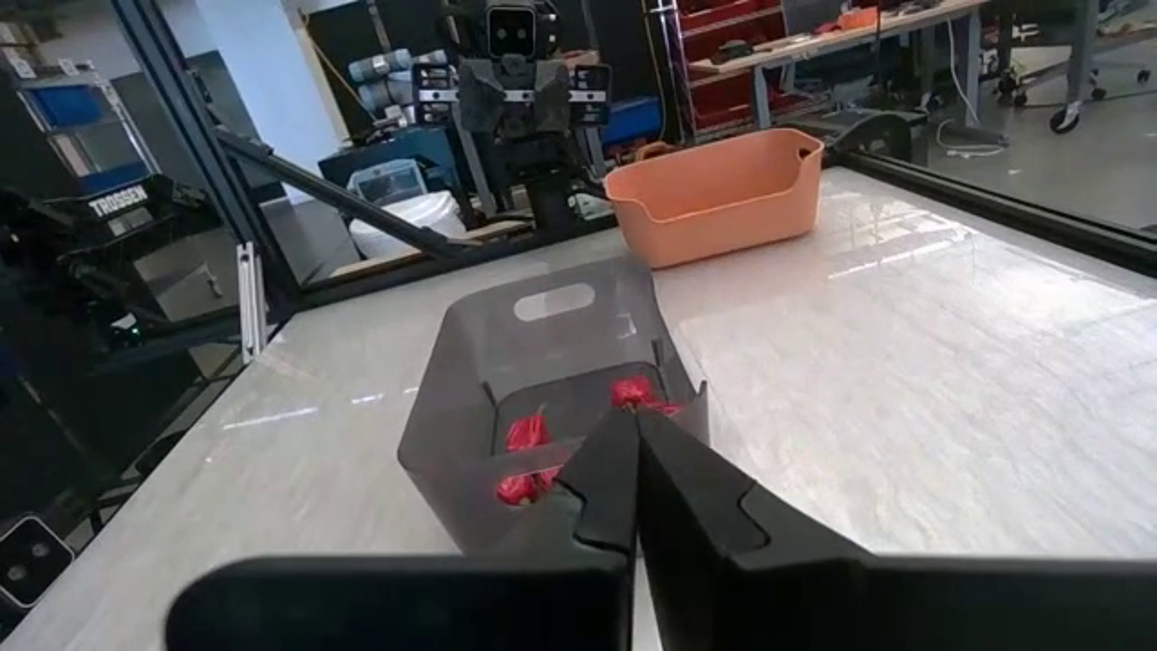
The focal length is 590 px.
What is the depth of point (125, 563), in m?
0.367
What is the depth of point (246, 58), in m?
3.753
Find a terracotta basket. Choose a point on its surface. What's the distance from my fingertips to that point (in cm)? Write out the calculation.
Where the fingertips would meet: pixel (638, 430), depth: about 10.9 cm
Terracotta basket: pixel (700, 187), depth: about 65.8 cm
Ahead = object depth - fingertip depth = 65.8 - 10.9 = 54.9 cm
Right of the fingertips: about 12.3 cm
Down from the fingertips: about -17.9 cm
Straight-line distance = sqrt(ahead^2 + right^2 + down^2) = sqrt(54.9^2 + 12.3^2 + (-17.9)^2) = 59.0 cm
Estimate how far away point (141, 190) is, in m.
0.724
